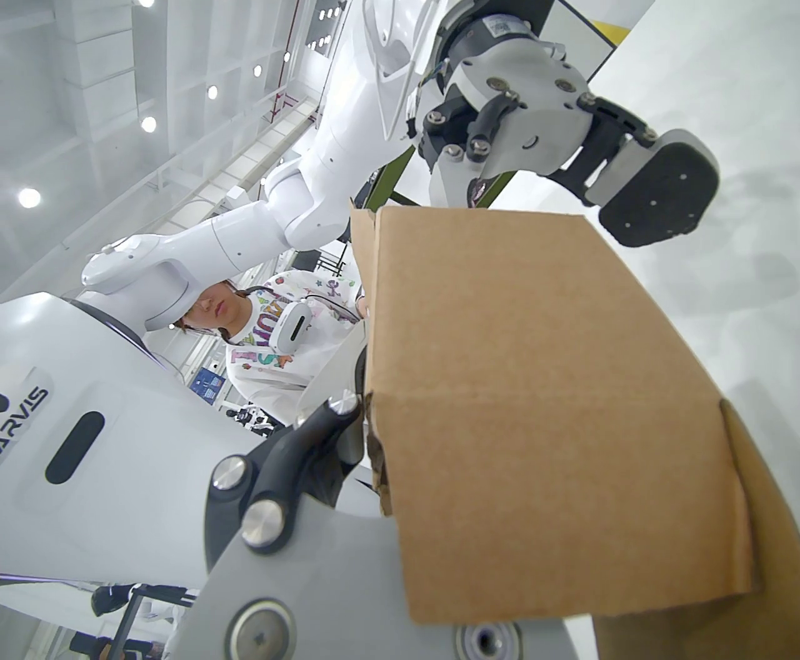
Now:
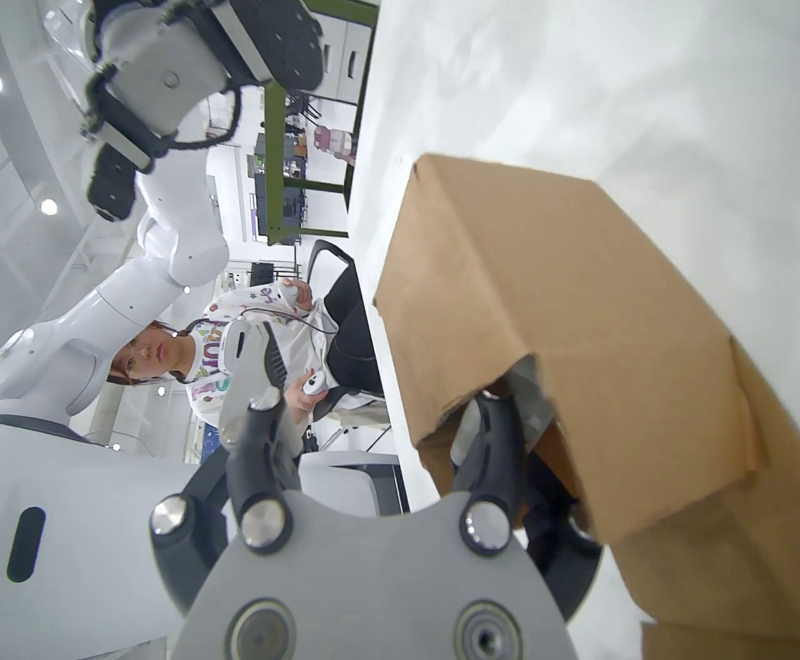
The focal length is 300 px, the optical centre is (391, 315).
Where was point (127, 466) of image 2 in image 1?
[182, 401]
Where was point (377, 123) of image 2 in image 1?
[536, 186]
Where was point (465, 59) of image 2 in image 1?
hidden
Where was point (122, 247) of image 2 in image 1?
[197, 185]
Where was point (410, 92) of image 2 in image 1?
hidden
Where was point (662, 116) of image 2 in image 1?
out of view
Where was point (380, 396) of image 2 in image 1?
hidden
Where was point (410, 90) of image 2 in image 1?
hidden
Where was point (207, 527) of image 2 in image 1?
on the gripper
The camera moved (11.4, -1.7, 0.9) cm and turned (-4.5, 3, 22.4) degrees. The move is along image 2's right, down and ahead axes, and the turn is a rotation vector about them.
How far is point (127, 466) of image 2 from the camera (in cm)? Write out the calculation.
Match in image 1: (182, 401)
Lens distortion: too large to triangulate
Depth by eye ≈ 36.3 cm
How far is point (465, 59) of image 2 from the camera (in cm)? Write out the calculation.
Match in image 1: hidden, so can't triangulate
Depth by eye ≈ 20.7 cm
